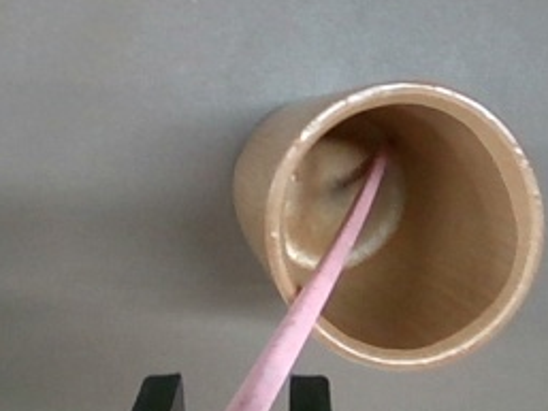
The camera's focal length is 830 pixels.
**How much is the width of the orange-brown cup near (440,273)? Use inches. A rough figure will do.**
3 inches

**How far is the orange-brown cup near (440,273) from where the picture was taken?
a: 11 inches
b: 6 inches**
a

